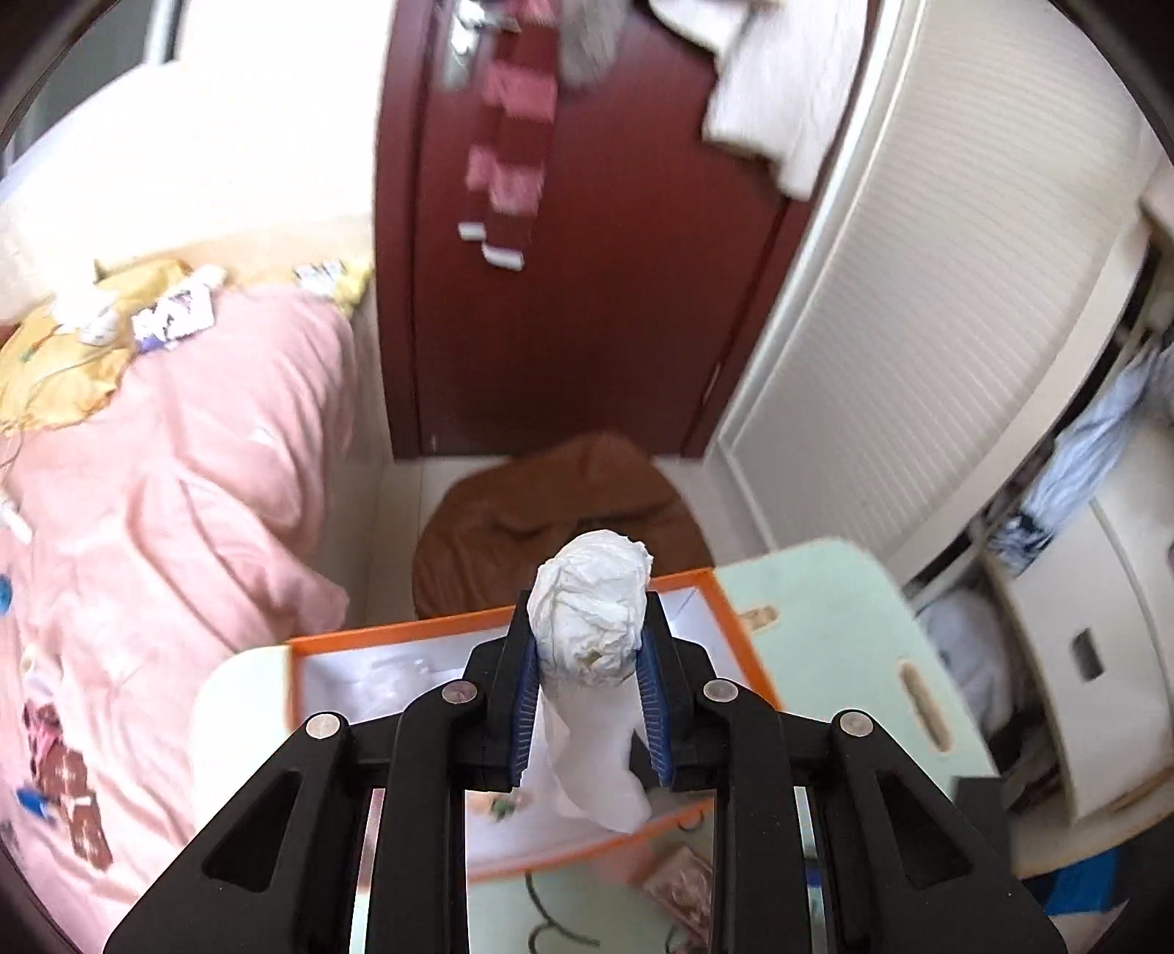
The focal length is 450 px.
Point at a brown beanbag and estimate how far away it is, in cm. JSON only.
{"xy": [558, 507], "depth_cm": 74.9}
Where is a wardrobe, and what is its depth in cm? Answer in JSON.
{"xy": [918, 331], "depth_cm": 55.5}
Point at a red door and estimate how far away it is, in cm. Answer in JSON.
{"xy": [588, 257], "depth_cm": 74.7}
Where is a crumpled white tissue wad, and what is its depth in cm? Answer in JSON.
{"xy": [591, 615], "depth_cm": 10.9}
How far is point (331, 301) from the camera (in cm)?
58.5
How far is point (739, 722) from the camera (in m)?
0.065
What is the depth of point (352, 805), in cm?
5.3
